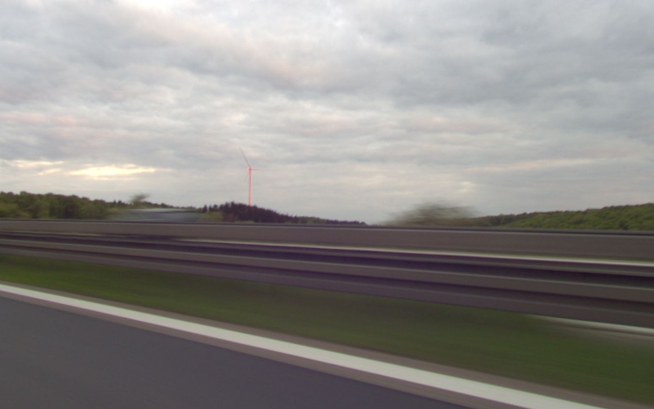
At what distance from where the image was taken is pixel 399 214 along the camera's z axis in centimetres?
2552

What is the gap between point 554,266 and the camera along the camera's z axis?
711cm

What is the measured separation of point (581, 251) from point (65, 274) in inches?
379

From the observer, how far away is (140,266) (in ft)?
28.2

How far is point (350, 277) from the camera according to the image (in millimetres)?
12424

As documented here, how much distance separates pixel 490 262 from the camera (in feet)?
24.5

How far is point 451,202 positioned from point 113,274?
1994 centimetres

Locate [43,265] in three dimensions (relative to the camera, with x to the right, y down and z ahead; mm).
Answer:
(-6555, 1358, 12177)

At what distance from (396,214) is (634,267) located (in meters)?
18.9

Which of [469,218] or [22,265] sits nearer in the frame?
[22,265]

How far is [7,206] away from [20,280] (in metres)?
54.8

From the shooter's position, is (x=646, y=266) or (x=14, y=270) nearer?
(x=646, y=266)

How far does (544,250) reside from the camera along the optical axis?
5050 mm

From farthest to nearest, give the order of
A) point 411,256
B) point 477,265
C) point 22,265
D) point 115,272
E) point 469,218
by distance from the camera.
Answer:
point 469,218 → point 22,265 → point 115,272 → point 411,256 → point 477,265

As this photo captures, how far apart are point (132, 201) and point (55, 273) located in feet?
98.5

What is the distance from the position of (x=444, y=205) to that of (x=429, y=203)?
35.8 inches

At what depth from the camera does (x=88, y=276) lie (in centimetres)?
996

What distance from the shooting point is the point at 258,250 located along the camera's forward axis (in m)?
9.78

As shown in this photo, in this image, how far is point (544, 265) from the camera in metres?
7.12

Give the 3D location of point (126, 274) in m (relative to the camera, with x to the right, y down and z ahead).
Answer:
(-3.64, 1.22, 9.63)

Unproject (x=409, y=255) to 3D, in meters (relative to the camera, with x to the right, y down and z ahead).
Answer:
(1.27, 0.76, 8.44)

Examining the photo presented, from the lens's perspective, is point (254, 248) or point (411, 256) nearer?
point (411, 256)

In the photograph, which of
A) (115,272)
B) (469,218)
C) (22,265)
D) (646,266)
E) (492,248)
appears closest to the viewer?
(492,248)
